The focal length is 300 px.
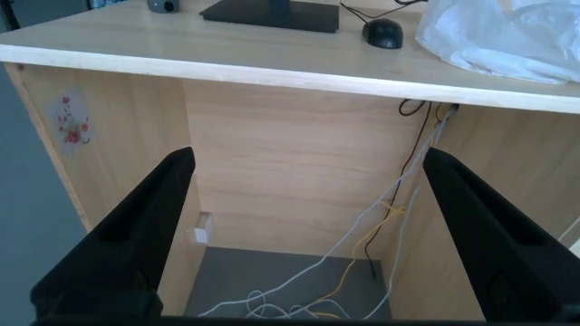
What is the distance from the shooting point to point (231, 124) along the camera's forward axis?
2.825 feet

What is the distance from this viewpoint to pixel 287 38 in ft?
1.369

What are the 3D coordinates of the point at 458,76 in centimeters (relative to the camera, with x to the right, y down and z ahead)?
(19.6, -10.8, 33.5)

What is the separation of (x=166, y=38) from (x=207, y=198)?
74.0 cm

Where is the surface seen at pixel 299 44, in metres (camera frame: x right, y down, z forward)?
(0.016, -0.170, 0.395)

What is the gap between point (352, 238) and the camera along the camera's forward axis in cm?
112.7

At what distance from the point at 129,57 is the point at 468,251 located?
0.344m

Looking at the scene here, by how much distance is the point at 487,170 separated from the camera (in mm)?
625

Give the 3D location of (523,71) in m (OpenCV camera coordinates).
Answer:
(0.271, -0.115, 0.334)

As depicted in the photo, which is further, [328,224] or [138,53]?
[328,224]

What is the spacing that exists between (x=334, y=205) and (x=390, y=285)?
1.218 ft

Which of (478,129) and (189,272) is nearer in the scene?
(478,129)

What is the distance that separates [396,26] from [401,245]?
787 millimetres

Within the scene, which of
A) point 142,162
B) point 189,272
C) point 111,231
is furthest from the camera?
point 189,272

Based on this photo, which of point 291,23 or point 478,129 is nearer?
point 291,23

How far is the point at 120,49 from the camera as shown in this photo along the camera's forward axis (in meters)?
0.327

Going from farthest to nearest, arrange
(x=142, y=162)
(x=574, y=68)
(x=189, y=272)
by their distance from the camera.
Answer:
(x=189, y=272)
(x=142, y=162)
(x=574, y=68)

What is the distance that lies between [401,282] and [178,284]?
2.427ft

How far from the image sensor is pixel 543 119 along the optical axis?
502 millimetres

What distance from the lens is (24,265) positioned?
1.123 metres

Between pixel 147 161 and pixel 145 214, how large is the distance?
25.31 inches

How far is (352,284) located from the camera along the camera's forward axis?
3.641 ft

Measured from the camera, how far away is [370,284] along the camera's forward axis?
1112 mm
